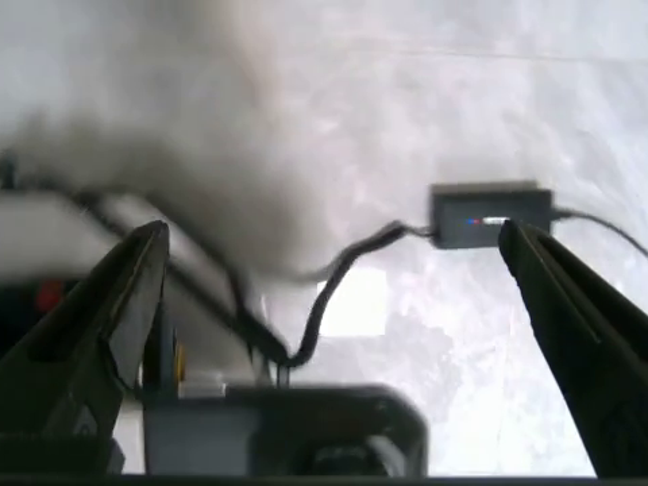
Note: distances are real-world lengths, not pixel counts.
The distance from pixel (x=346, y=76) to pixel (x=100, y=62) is 413 mm.
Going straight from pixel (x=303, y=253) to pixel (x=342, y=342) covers 197 mm.
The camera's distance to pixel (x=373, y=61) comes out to 762 mm.
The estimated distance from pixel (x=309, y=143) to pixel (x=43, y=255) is 450 mm.
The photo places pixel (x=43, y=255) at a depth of 558 mm.
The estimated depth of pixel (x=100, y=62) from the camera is 720 mm.
